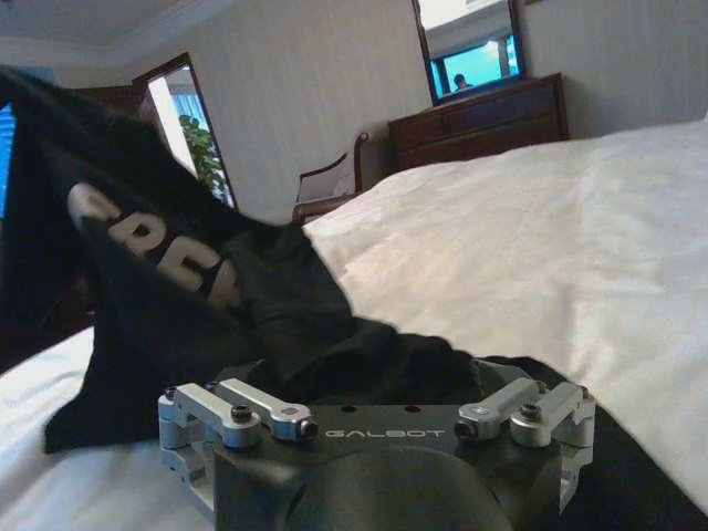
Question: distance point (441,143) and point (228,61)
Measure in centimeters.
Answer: 228.4

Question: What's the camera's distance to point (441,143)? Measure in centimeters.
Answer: 293.2

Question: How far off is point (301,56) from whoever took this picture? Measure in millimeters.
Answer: 3638

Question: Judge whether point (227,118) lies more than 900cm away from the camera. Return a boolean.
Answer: False

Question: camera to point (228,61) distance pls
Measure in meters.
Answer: 3.963

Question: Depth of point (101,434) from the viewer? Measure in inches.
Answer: 12.4

